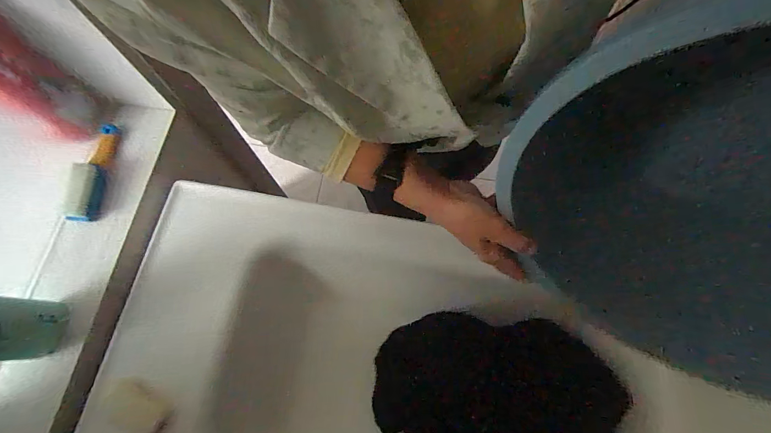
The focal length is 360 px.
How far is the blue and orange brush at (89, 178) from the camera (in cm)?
53.5
